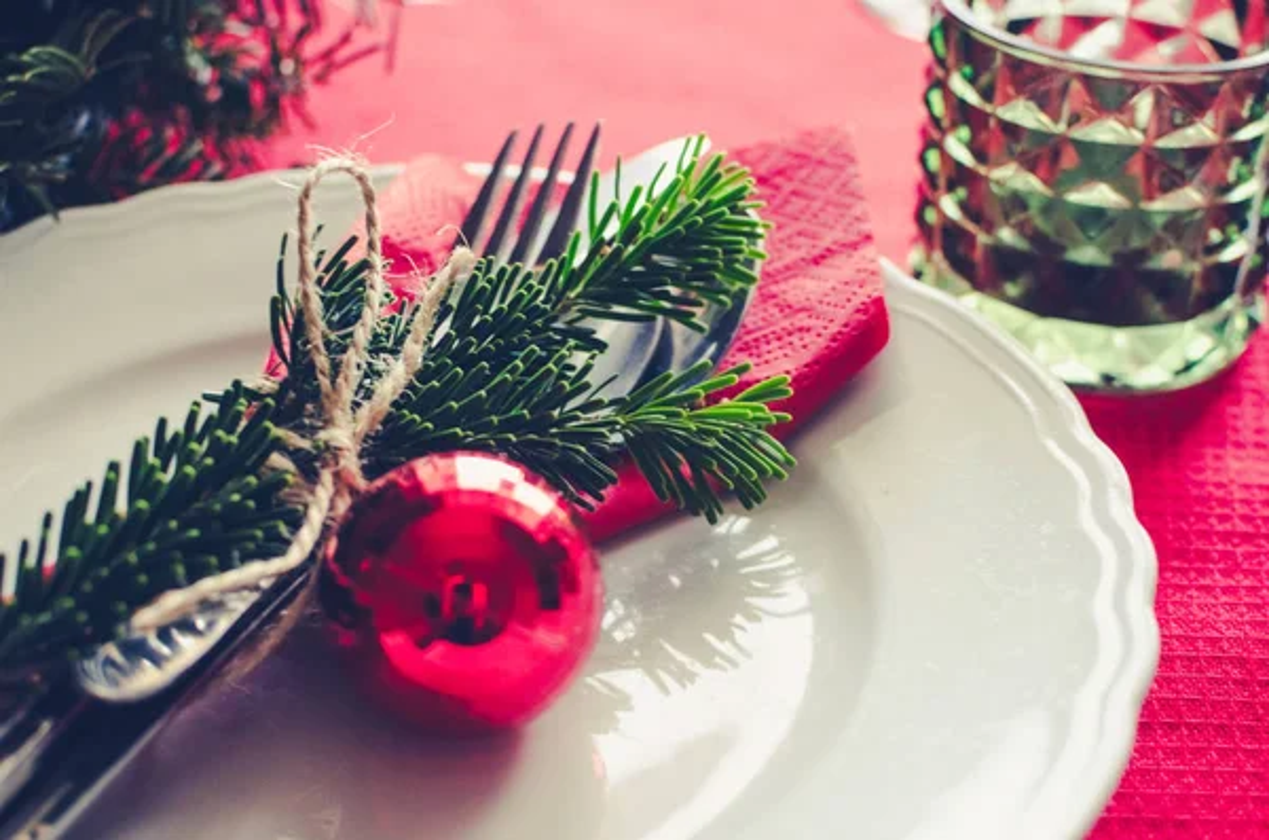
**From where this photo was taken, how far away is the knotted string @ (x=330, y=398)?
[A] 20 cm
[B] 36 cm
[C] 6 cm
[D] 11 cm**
[B]

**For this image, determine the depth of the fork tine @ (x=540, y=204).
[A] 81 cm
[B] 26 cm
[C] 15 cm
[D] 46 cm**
[D]

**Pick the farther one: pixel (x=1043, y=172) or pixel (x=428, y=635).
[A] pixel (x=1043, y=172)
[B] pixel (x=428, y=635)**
[A]

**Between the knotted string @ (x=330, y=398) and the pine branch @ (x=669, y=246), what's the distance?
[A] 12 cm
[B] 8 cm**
[B]

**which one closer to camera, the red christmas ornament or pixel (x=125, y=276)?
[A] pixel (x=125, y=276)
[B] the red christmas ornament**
[B]

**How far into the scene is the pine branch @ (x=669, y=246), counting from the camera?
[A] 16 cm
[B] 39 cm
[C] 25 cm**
[B]

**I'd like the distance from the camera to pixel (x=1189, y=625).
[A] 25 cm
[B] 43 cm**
[B]

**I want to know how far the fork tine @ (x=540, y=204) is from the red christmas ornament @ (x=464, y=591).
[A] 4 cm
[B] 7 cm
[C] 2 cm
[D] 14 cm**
[D]

